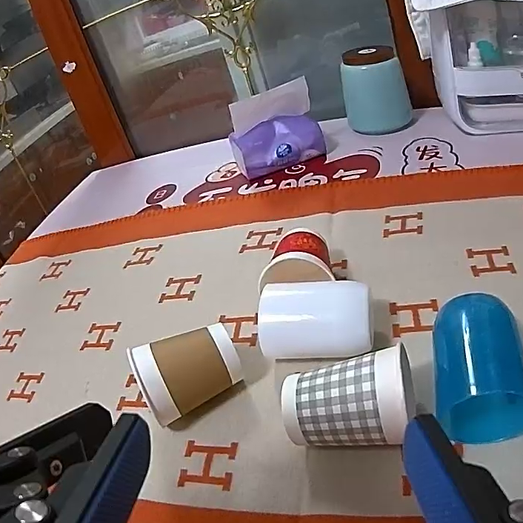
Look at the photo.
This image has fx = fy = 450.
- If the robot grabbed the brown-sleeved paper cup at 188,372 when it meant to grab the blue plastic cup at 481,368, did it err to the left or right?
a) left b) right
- a
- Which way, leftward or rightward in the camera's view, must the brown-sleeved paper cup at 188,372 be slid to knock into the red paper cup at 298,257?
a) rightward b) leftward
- a
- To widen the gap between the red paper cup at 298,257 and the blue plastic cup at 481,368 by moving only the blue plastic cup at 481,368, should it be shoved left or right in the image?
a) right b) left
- a
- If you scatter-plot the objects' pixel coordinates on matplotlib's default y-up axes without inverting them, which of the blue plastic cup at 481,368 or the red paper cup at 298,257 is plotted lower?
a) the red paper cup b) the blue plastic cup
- a
